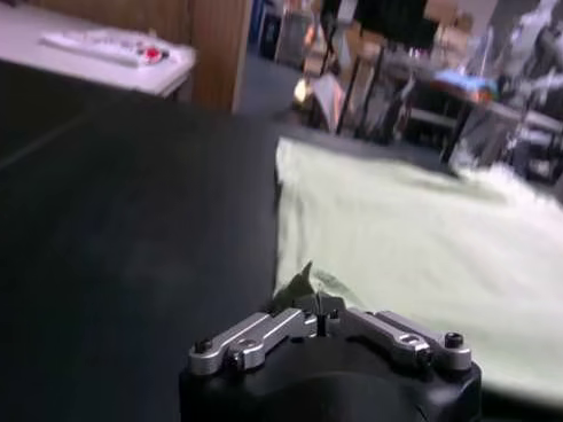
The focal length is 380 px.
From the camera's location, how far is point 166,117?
570 mm

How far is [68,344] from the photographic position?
219mm

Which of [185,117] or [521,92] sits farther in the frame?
[521,92]

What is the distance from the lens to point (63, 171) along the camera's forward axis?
0.377 meters

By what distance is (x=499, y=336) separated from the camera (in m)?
0.297

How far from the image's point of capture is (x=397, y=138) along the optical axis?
12.458ft

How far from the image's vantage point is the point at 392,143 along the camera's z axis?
11.781 ft

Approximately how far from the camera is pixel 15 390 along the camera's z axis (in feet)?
0.630

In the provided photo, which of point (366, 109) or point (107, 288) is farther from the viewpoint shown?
point (366, 109)

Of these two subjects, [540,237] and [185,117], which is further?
[185,117]

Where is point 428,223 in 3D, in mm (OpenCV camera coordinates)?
(183, 15, 459)

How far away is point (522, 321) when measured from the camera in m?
0.323

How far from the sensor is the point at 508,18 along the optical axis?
674.2 centimetres

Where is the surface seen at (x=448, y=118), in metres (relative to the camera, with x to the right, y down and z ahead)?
(1.704, -0.938, 3.728)

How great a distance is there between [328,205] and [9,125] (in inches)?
14.57

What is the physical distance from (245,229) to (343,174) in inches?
8.73

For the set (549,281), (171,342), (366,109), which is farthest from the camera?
(366,109)

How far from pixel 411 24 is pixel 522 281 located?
6.653 ft

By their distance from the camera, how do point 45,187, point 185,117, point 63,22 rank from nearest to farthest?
point 45,187 → point 185,117 → point 63,22

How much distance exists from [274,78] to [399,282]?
4.951 metres

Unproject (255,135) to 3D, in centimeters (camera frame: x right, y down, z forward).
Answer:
(-4.0, -11.7, 59.0)

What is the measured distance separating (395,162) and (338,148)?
100 millimetres

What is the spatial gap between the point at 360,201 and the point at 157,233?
254mm
